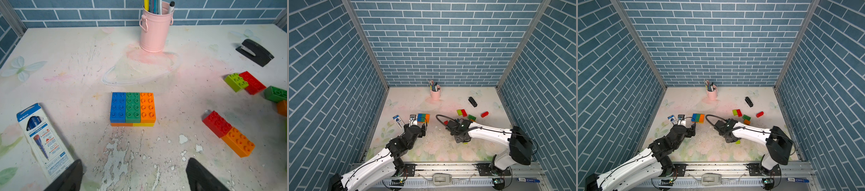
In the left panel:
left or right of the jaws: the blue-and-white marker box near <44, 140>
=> Left
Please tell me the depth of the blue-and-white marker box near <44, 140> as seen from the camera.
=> 0.237 m
